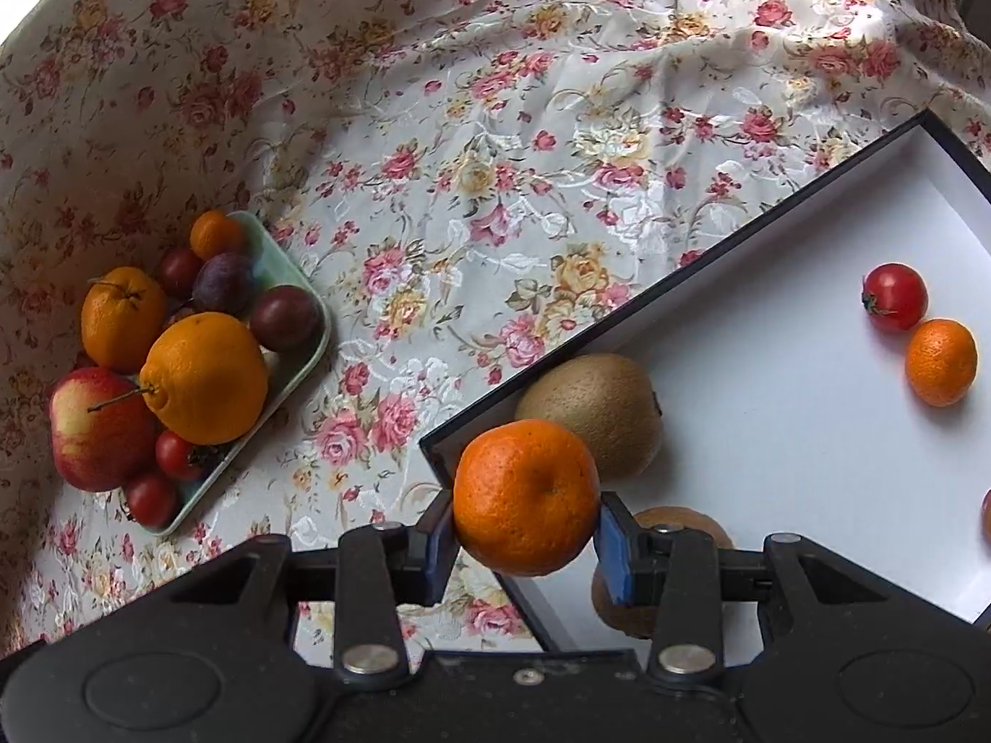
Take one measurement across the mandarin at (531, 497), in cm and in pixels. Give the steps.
True size: about 3.4 cm
Edges: (452, 497), (599, 497)
Size in the image = 599 - 452 = 147 px
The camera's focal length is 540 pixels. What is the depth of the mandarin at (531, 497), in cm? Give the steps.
Distance = focal length * true size / size in the image = 540 * 3.4 / 147 = 12.5 cm
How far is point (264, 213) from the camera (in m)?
0.312
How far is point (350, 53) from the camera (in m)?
0.322
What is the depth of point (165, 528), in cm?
25.5
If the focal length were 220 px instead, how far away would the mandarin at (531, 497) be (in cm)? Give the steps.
Distance = focal length * true size / size in the image = 220 * 3.4 / 147 = 5.1 cm
